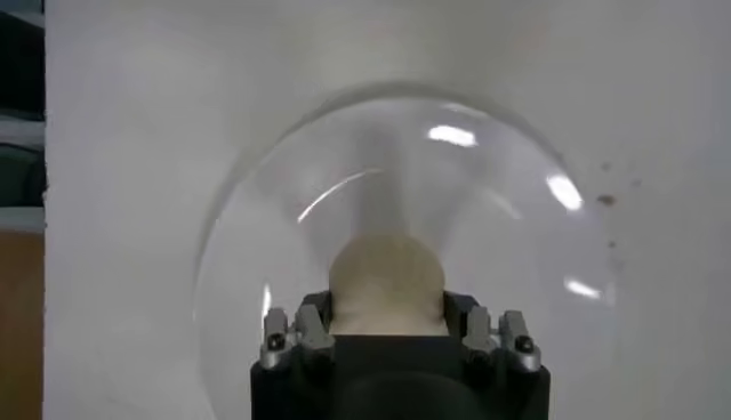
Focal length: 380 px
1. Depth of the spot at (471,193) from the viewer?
31.2 centimetres
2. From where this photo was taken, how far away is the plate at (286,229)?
30.6 centimetres
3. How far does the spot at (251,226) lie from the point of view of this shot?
30.2 centimetres
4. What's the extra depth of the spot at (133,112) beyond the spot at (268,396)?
16.9 centimetres
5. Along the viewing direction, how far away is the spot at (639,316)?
35.2 centimetres
